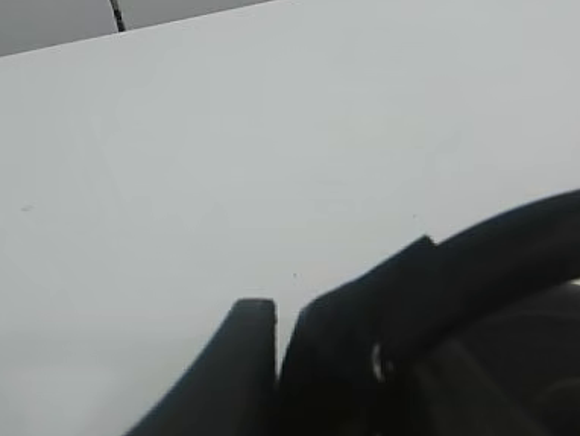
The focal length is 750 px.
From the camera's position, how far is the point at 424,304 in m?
0.093

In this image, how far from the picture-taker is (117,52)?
1.331 feet

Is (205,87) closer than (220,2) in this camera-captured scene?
Yes

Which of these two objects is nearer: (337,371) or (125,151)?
(337,371)

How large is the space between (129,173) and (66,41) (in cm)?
17.5

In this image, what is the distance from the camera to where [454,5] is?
410 millimetres

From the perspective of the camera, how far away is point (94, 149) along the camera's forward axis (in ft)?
1.161

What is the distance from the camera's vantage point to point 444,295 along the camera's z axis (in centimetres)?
9.3

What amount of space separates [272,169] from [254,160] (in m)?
0.011

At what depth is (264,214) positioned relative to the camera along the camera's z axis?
317 millimetres

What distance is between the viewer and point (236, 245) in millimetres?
307

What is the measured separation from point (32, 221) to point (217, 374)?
0.835 ft

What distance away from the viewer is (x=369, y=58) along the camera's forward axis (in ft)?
1.261

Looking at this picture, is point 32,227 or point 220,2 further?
point 220,2

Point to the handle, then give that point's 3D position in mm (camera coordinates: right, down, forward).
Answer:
(570,234), at (33, 2, 88)

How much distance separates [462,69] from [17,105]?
8.84 inches

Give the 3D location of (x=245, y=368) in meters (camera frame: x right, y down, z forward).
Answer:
(-0.005, 0.018, 0.095)

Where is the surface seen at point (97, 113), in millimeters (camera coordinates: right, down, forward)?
(-95, -52, 372)
